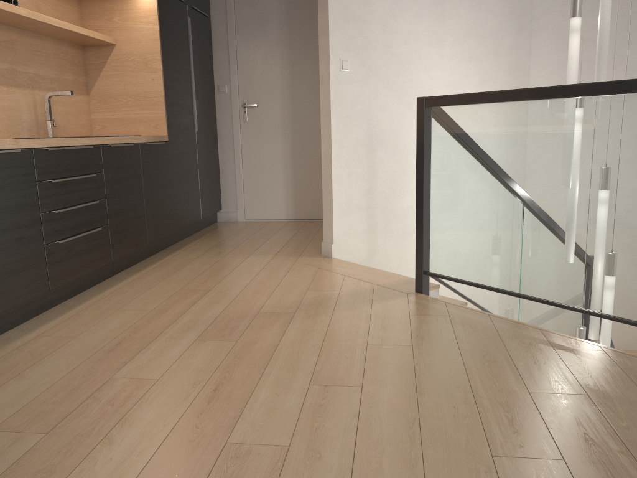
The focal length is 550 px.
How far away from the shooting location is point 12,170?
2.45 metres

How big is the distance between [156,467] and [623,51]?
499 centimetres

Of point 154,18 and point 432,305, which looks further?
point 154,18

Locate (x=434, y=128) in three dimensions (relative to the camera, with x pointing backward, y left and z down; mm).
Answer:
(-2702, -568, -541)

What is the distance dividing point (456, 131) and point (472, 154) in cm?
14

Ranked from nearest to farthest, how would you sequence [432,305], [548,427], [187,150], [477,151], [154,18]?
1. [548,427]
2. [477,151]
3. [432,305]
4. [154,18]
5. [187,150]

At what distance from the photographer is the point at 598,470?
1374 mm

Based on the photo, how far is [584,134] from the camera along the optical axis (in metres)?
2.13

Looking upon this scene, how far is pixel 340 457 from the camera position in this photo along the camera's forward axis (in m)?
1.46

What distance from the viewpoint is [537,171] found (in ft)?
7.55

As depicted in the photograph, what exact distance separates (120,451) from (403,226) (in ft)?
9.70

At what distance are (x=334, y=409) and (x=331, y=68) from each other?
244 centimetres

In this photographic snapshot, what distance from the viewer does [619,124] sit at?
202 cm

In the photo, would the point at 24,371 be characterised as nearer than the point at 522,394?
No

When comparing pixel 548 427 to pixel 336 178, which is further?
pixel 336 178

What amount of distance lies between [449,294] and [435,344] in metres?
2.46

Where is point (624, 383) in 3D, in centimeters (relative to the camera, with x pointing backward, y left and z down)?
(-183, -102, 48)

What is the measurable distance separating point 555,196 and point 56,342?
2171 mm

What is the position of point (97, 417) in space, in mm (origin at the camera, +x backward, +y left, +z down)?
(-1701, 680, 550)

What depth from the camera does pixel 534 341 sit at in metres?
2.21

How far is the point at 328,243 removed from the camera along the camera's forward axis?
3.77 m

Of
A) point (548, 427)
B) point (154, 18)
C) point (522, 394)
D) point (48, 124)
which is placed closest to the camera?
point (548, 427)

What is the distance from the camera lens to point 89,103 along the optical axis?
416cm
